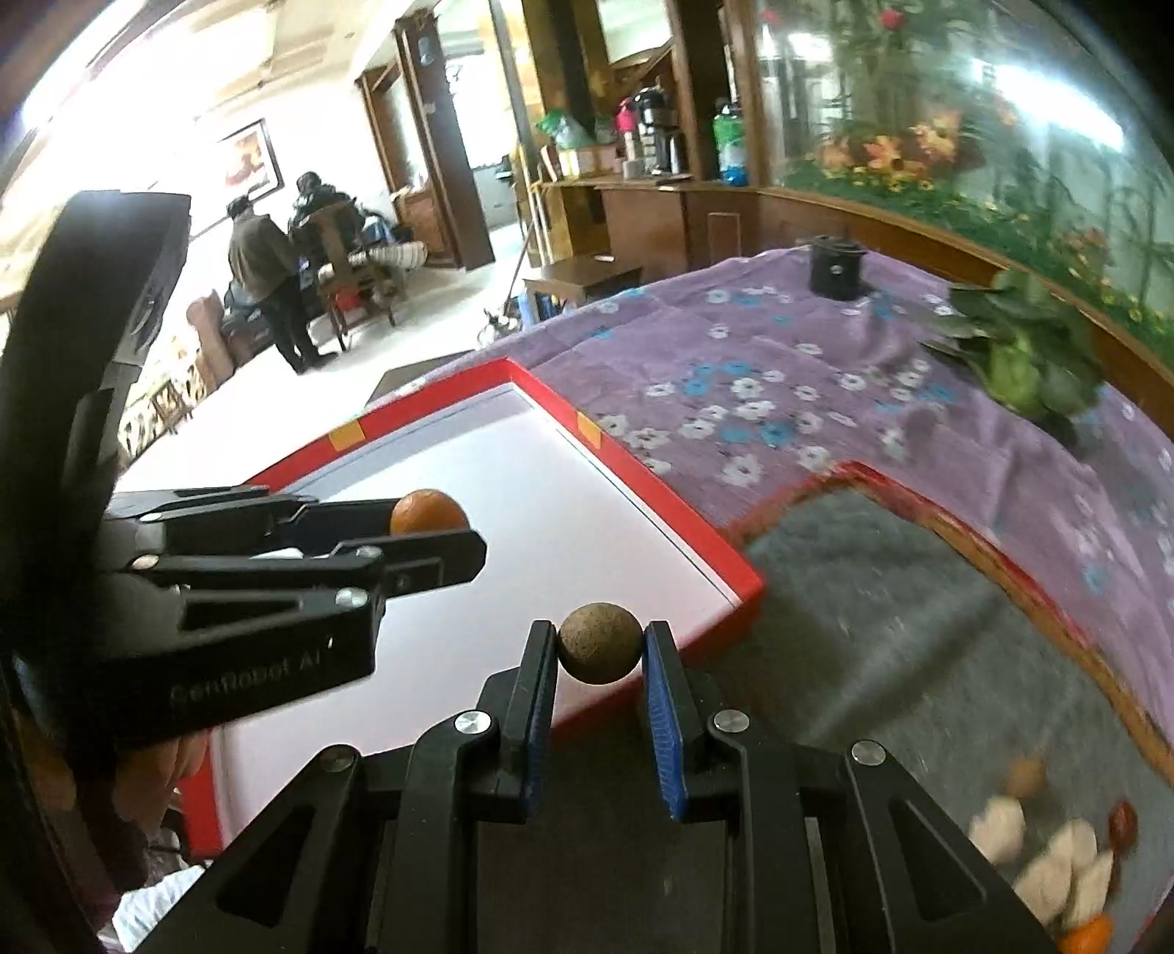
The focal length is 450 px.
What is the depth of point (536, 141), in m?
1.448
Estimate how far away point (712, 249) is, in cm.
128.3
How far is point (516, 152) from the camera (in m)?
1.574
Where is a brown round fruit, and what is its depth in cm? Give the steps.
Pixel: (601, 637)
Edge pixels: (558, 643), (643, 643)
Size in the image = 643 - 558 = 85 px
True size ≈ 2.2 cm
Distance = focal length × true size / size in the image = 450 × 2.2 / 85 = 11.6 cm
